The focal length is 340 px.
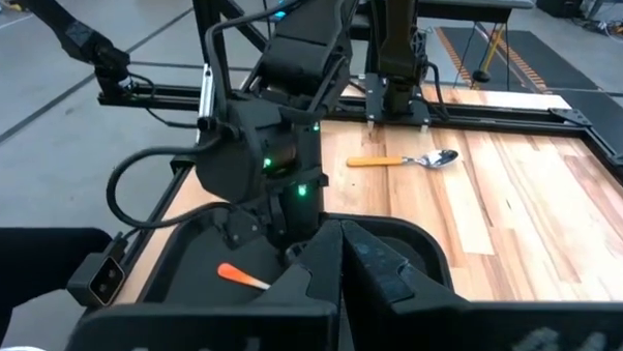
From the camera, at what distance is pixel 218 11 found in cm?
59.2

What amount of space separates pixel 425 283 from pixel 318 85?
238 millimetres

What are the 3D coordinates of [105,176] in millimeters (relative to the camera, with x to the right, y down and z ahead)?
(-1112, 6, 1788)

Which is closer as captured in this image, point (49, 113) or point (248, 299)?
point (248, 299)

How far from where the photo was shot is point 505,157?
23.70 inches

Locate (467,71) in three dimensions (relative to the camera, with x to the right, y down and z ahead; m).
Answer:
(1.306, -0.867, 2.788)

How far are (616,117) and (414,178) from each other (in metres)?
2.671

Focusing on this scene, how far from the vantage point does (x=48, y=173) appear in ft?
5.928

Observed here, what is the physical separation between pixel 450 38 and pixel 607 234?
11.115 feet

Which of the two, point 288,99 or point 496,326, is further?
point 288,99

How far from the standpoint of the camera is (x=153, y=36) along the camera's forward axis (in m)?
3.433

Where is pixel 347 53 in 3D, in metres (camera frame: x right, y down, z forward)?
(0.033, -0.112, 0.306)

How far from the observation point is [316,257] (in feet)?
0.252

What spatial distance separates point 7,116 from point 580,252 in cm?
303.1

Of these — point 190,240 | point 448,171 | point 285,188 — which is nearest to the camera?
point 285,188

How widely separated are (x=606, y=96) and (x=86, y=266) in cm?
340.2

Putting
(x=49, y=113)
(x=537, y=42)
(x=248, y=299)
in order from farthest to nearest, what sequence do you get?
(x=537, y=42)
(x=49, y=113)
(x=248, y=299)

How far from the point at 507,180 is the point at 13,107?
302.2cm

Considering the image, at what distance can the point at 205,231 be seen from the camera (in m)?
0.467

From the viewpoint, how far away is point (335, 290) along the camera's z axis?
63 millimetres

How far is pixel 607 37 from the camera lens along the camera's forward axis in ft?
11.506

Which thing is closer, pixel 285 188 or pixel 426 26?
pixel 285 188

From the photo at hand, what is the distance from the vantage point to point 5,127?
2.132 m
